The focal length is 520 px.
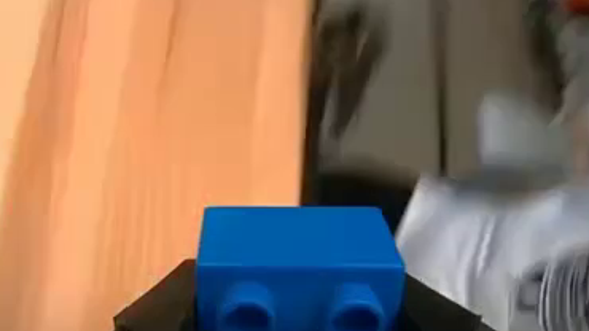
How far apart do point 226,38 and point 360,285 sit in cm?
27.6

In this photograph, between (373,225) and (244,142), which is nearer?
(373,225)

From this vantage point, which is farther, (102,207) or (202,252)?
(102,207)

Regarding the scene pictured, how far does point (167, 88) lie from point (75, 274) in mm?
119

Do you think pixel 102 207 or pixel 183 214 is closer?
pixel 102 207

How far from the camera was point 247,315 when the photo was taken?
8.1cm

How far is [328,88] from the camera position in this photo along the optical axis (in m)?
0.376

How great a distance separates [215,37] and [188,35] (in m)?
0.022

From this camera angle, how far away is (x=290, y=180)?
351mm

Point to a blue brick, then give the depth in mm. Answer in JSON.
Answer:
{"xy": [300, 311], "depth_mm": 83}

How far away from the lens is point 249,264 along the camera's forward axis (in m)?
0.081

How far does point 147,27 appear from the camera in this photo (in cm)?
29.0

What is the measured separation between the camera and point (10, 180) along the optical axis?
0.213 meters

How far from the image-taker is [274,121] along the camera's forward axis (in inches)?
13.87

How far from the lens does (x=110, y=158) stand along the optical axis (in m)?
0.253

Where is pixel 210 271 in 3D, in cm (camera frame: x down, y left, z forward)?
(1.7, 1.3, 8.0)

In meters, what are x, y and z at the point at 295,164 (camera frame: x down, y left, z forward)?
(0.000, 0.001, 0.358)

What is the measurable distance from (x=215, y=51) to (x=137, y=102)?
0.073m
